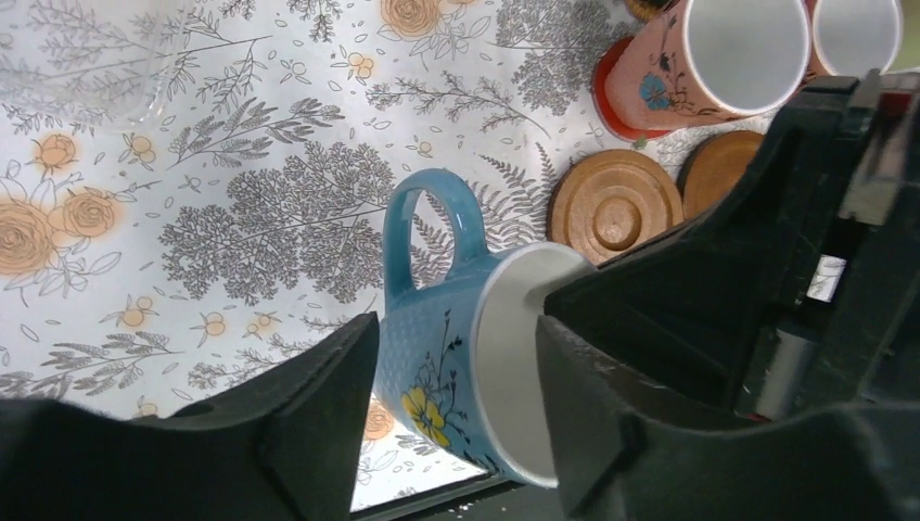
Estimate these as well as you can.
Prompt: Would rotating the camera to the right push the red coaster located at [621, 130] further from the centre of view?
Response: no

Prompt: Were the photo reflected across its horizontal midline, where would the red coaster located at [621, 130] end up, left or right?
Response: right

